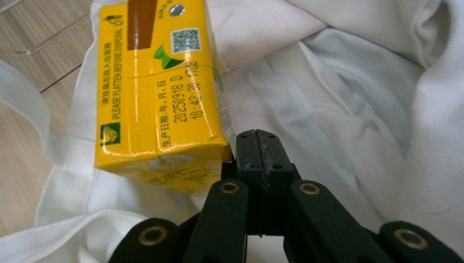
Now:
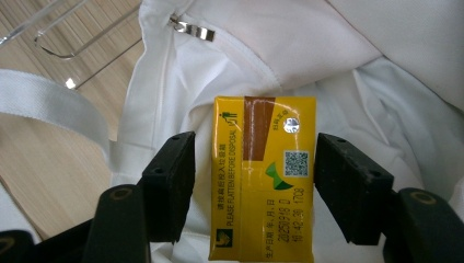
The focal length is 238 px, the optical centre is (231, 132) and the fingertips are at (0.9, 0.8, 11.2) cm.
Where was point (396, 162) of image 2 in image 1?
[367, 133]
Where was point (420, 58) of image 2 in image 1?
[355, 12]
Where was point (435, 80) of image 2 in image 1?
[375, 29]
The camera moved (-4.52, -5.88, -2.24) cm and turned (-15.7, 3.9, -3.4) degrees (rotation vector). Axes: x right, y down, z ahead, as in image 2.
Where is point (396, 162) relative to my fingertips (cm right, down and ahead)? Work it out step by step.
Match in image 1: (367, 133)
Lens distortion: small
Corrected for the turn = (367, 133) rotated by (15.7, -3.9, 3.4) degrees = (352, 75)
Parallax in y = 75 - 162 = -87 px
Pixels from centre = 75 - 132 = -57 px
Depth = (focal length × move down - pixels from centre × move ahead) / parallax = (238 × (-5.88) - (-57) × (-2.24)) / (-87) = (-1399.44 - 127.68) / (-87) = -1527.12 / (-87) = 17.6 cm
Right of the camera ≈ 12.4 cm
Down from the camera ≈ 2.3 cm
Offset = (right, down, depth) - fingertips = (12.4, 2.3, 17.6) - (0.9, 0.8, 11.2) = (11.5, 1.5, 6.4) cm
Would the fingertips close on that exact spot? no
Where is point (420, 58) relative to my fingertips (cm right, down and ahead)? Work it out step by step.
Match in image 1: (355, 12)
Lens distortion: small
Corrected for the turn = (355, 12) rotated by (15.7, -3.9, 3.4) degrees = (367, -69)
Parallax in y = -69 - 58 = -127 px
Pixels from centre = -69 - 132 = -201 px
Depth = (focal length × move down - pixels from centre × move ahead) / parallax = (238 × (-5.88) - (-201) × (-2.24)) / (-127) = (-1399.44 - 450.24) / (-127) = -1849.68 / (-127) = 14.6 cm
Right of the camera ≈ 11.8 cm
Down from the camera ≈ -4.6 cm
Offset = (right, down, depth) - fingertips = (11.8, -4.6, 14.6) - (0.9, 0.8, 11.2) = (10.9, -5.4, 3.4) cm
Would the fingertips close on that exact spot? no
